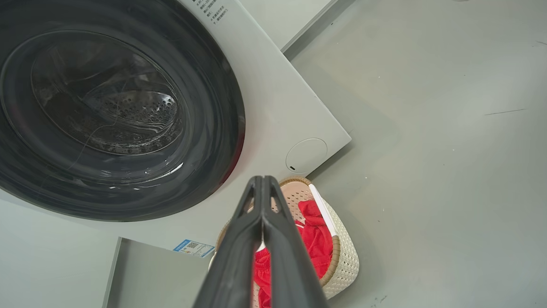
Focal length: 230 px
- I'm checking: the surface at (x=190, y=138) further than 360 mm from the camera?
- yes
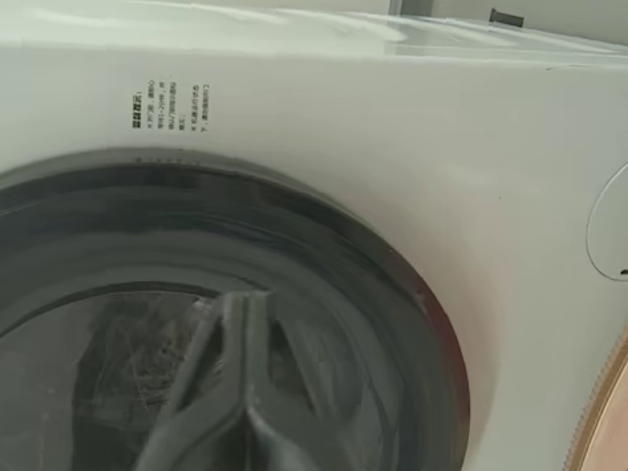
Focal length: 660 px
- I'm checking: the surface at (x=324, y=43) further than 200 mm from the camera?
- yes
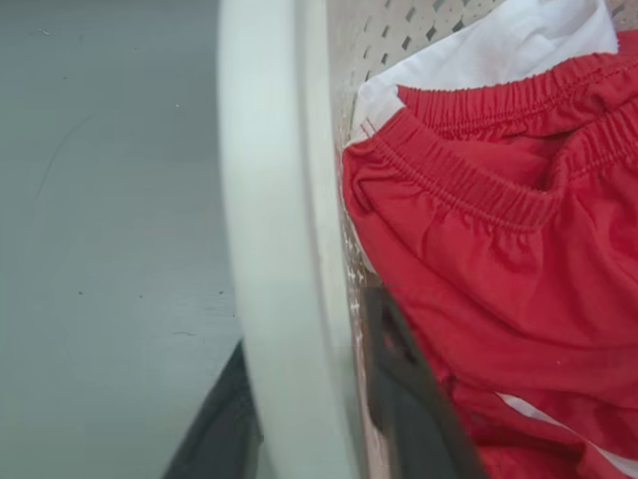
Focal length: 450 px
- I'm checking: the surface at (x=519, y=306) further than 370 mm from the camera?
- no
